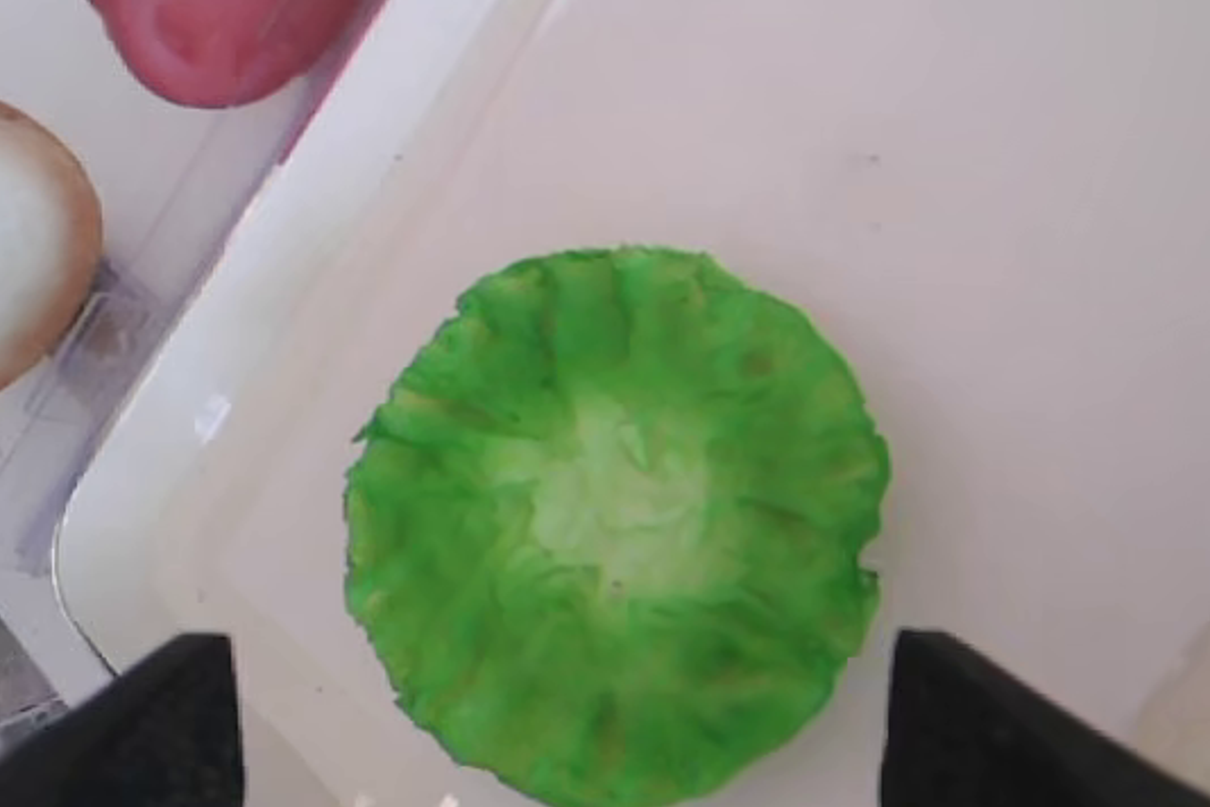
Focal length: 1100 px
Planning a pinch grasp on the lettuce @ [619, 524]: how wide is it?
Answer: Roughly 11.7 cm.
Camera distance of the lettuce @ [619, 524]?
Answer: 23.4 cm from the camera.
